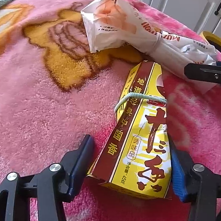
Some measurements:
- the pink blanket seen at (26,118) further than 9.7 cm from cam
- yes
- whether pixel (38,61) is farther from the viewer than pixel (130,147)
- yes
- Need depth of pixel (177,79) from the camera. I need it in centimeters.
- 17.5 cm from the camera.
